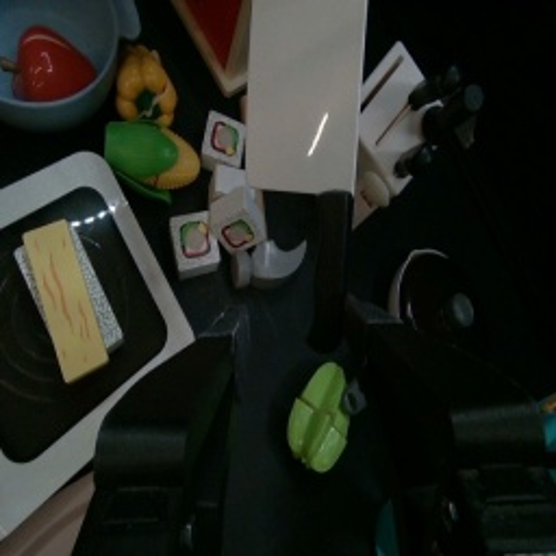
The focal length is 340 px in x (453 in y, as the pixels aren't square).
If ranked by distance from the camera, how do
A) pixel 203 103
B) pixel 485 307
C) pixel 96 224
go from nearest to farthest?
pixel 96 224 → pixel 203 103 → pixel 485 307

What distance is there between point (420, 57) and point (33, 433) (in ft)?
2.169

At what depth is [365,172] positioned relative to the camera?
1.106 ft

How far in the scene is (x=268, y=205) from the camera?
0.388 metres

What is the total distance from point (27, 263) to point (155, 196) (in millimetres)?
118

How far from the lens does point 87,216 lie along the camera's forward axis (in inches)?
11.70

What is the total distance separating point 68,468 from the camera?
0.246 m

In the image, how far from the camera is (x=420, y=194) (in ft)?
1.612

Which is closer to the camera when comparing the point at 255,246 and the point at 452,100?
the point at 452,100

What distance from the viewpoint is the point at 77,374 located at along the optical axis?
234mm

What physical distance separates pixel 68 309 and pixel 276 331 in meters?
0.189

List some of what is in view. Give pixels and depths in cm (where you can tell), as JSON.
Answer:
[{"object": "green toy", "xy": [322, 413], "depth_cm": 31.9}, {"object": "black handle", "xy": [324, 261]}, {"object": "white blade", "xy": [311, 98]}, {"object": "blue bowl", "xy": [103, 33], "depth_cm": 33.6}]

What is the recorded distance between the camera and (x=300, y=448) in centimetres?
31.0

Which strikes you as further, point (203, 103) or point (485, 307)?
point (485, 307)

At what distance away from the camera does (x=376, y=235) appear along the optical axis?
0.440 m

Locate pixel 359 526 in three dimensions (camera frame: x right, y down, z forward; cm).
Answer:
(7.9, 18.6, 33.6)

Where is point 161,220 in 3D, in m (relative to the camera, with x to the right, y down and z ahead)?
(-0.117, -0.042, 0.339)

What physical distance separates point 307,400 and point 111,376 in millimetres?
171
